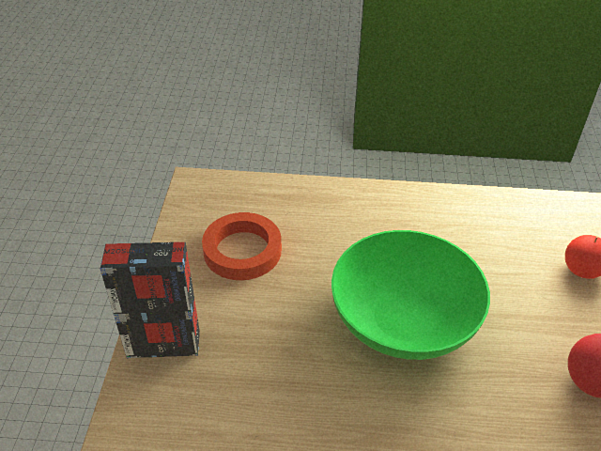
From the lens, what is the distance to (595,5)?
181.7cm

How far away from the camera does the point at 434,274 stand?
919 millimetres

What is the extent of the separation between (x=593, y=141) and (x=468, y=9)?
75.5 centimetres

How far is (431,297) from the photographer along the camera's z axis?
908mm

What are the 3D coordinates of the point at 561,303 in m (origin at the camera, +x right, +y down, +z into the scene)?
(0.356, 0.106, 0.910)

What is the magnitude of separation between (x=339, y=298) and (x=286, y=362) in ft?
0.344

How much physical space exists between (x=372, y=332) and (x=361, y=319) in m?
0.022

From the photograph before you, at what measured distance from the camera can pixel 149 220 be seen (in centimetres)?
198.7

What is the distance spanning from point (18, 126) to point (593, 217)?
1919 mm

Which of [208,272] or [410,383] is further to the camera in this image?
[208,272]

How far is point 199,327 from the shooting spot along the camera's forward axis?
2.879 ft

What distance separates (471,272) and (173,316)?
387 mm

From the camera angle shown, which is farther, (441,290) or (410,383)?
(441,290)

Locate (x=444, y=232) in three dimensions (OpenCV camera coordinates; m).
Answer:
(0.216, 0.011, 1.005)

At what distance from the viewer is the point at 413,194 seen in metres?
1.065

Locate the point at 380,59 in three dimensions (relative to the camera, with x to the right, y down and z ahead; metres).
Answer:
(0.238, -0.491, 1.991)

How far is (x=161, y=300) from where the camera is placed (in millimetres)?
767

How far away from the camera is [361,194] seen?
41.92 inches

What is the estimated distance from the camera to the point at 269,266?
0.941 metres

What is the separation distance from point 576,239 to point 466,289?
0.184 meters

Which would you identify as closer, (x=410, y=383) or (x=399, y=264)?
(x=410, y=383)
